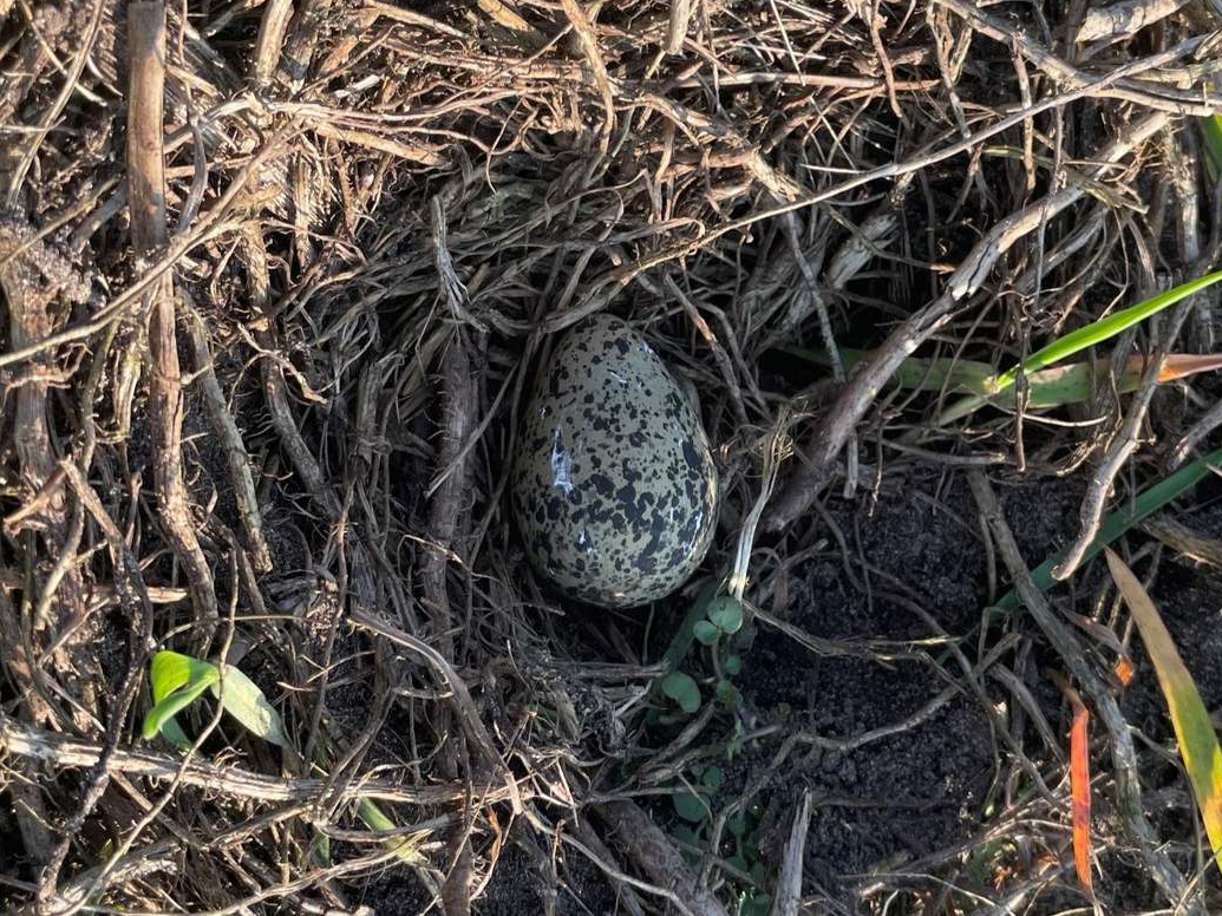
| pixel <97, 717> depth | 20.4 centimetres. |
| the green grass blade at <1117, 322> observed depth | 23.1 centimetres. |
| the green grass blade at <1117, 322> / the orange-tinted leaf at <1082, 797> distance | 7.4 centimetres. |
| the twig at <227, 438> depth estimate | 21.3 centimetres. |
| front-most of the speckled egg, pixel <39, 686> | Pixel <39, 686>. |
